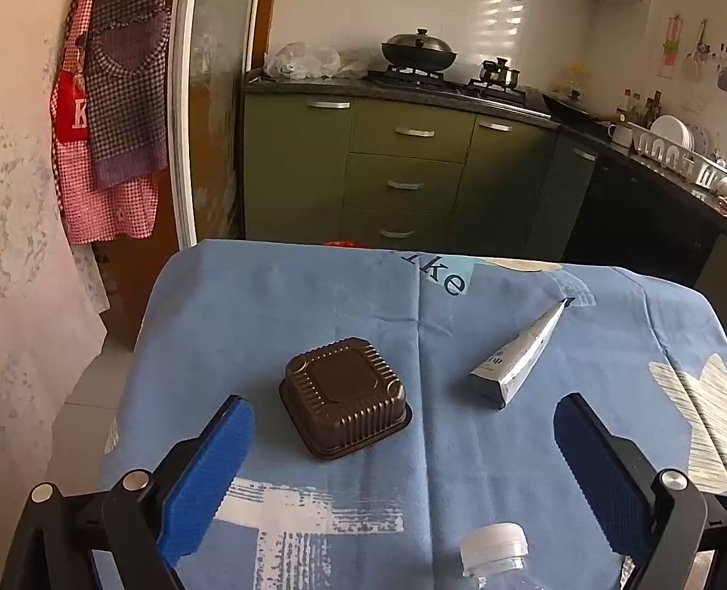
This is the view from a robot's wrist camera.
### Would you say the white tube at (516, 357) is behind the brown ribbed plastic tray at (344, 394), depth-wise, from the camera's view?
Yes

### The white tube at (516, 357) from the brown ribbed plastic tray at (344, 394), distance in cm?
12.7 centimetres

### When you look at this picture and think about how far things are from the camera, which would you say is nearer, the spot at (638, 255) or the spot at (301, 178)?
The spot at (638, 255)

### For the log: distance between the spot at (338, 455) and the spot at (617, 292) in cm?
34.1 centimetres

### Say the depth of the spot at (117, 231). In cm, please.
81.0 centimetres

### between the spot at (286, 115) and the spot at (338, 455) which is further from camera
The spot at (286, 115)

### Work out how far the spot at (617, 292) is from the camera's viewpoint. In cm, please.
35.1 centimetres

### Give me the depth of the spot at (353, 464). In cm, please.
20.4 centimetres

